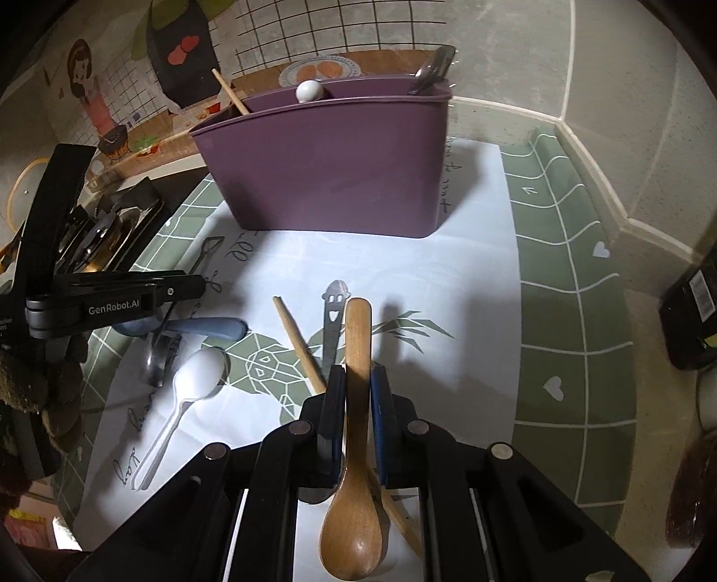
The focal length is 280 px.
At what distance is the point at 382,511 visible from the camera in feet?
0.353

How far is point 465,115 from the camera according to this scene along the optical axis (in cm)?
25.6

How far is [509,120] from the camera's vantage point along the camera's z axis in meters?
0.238

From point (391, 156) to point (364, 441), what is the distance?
15.6 cm

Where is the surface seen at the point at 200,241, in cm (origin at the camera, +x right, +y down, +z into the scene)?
(-15.9, -6.4, 24.3)

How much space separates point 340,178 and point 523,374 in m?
0.167

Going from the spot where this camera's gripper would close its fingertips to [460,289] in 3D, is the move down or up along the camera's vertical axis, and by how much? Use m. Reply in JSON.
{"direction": "up", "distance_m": 0.046}

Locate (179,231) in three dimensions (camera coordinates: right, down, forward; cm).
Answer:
(-20.4, -8.3, 26.0)

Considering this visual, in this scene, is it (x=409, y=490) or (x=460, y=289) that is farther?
(x=460, y=289)

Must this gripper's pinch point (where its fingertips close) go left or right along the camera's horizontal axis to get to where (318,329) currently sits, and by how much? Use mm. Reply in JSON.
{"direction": "left", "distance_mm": 26}

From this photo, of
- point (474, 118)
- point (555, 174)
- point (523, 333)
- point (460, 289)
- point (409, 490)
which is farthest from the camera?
point (474, 118)

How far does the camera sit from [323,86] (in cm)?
17.2

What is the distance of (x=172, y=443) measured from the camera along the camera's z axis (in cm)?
13.7

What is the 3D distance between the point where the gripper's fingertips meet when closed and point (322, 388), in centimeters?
3.0

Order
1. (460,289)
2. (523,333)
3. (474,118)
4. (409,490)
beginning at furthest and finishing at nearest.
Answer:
(474,118) → (460,289) → (523,333) → (409,490)

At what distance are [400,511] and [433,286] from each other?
0.137 metres

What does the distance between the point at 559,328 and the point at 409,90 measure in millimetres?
195

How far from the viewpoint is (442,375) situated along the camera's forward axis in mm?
145

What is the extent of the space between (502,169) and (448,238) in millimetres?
137

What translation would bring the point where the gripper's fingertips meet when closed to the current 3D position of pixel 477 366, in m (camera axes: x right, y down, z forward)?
(0.067, -0.001, 0.015)

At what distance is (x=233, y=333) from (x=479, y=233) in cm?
19.5

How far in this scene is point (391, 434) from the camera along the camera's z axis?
7.7cm

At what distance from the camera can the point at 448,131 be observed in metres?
0.280

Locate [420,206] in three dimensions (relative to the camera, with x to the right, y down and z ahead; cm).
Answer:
(4.2, -6.6, 17.5)

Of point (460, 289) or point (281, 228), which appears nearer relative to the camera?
point (460, 289)

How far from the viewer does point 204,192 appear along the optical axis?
29.0 cm
